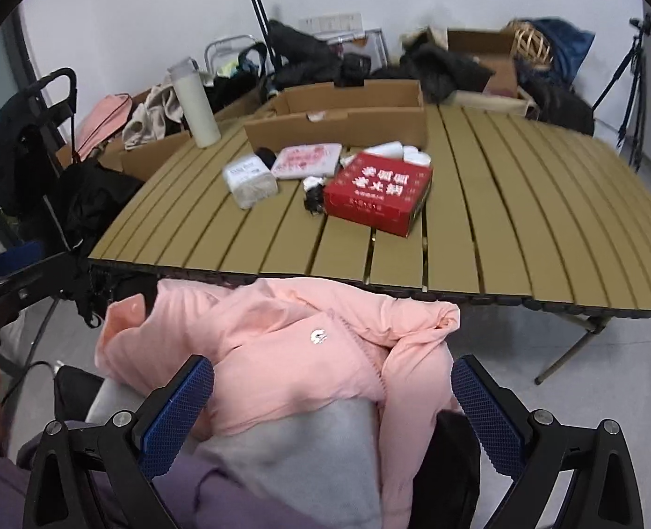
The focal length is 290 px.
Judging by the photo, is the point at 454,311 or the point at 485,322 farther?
the point at 485,322

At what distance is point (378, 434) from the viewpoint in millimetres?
200

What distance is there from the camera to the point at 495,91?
24.17 inches

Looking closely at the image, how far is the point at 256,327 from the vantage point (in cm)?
22.5

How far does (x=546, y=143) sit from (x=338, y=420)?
0.623 meters

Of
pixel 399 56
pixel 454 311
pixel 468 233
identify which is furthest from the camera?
pixel 399 56

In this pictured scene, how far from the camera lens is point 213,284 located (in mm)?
338

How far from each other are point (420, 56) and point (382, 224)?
0.540 metres

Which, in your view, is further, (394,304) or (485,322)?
(485,322)

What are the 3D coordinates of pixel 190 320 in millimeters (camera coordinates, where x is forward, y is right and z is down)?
(290, -150, 61)

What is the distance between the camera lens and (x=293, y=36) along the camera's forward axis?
0.754 metres

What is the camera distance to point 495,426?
0.218ft

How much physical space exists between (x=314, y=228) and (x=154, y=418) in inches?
11.68

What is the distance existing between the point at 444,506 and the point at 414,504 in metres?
0.027

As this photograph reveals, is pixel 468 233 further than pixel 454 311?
Yes

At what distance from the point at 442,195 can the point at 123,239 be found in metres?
0.526

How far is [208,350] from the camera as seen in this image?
0.800 ft

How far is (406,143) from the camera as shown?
1.400 ft

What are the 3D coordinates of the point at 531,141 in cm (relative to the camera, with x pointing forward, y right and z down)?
(43.3, 41.5, -25.5)

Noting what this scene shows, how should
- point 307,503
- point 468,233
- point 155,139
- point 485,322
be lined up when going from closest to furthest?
point 307,503
point 468,233
point 485,322
point 155,139

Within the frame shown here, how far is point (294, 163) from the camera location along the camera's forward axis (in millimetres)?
426

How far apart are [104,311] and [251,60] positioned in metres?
1.066

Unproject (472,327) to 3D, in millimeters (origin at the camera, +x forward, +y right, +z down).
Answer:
(712, 407, 172)
